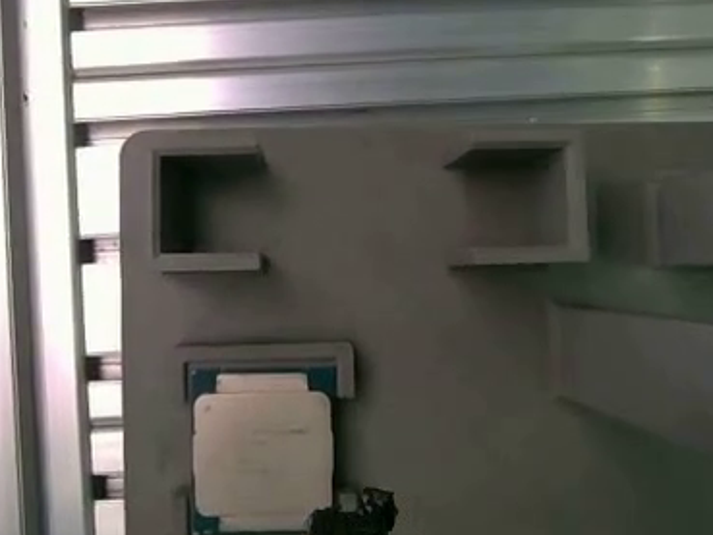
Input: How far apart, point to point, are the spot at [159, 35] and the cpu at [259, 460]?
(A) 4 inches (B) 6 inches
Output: (B)
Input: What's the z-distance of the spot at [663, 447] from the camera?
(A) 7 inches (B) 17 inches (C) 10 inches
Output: (C)
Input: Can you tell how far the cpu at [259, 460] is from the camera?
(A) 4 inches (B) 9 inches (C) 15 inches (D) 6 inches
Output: (B)
